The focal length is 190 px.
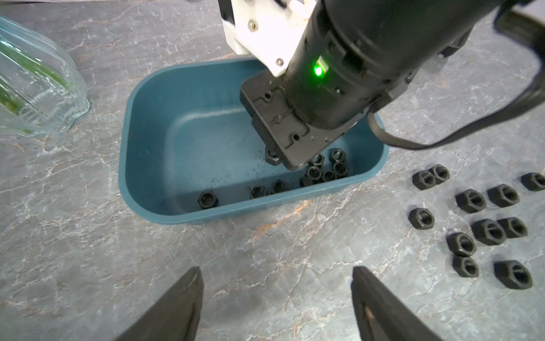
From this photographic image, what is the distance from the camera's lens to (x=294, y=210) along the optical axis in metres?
0.219

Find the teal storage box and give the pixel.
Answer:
(206, 215)

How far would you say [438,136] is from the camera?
0.920 feet

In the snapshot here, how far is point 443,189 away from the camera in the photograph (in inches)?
9.60

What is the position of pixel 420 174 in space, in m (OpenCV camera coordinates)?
(0.181, 0.007, 0.237)

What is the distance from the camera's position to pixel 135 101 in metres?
0.187

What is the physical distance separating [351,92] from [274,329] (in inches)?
7.55

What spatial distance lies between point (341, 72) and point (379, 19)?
0.023m

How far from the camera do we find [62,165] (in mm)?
222

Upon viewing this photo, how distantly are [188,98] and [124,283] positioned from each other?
0.640 ft

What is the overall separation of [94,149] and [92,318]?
0.558 ft

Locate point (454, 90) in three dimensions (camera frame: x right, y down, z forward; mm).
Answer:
(309, -124, 327)

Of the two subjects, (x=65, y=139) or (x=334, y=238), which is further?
(x=65, y=139)

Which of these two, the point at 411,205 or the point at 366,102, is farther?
the point at 411,205

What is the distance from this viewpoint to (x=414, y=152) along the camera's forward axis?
265 millimetres

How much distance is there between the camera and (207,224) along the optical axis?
0.676 feet

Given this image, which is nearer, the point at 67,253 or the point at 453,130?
the point at 67,253

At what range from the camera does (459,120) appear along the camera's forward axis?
0.298 metres
